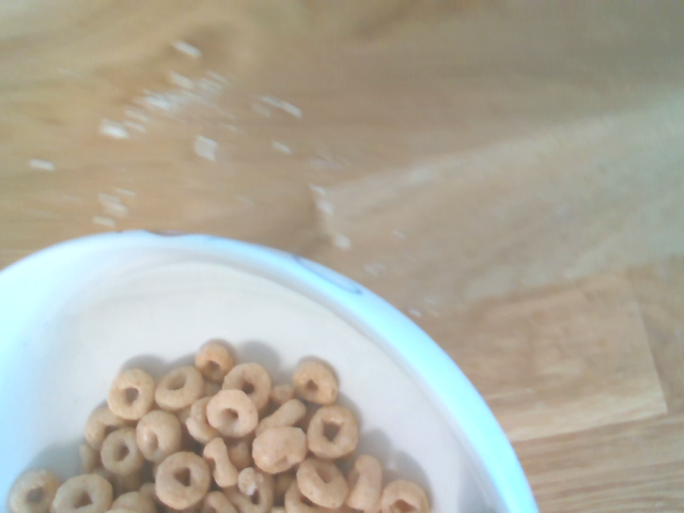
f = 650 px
Query: What's the distance from my viewpoint to point column 617, row 265?
A: 103 millimeters
B: 220 millimeters
Result: B
Query: Distance from point column 255, row 128 to point column 432, row 74?
A: 39 millimeters
B: 13 millimeters
C: 22 millimeters
D: 68 millimeters
Result: D
Query: What is the distance between the camera and point column 255, row 128?
A: 155 millimeters
B: 243 millimeters
Result: B
Query: At what distance from the camera does point column 453, row 136 appear?
A: 449 millimeters
B: 231 millimeters
Result: B
Query: What's the distance to point column 525, row 270 from the camera position?
A: 130 millimeters
B: 224 millimeters
Result: B
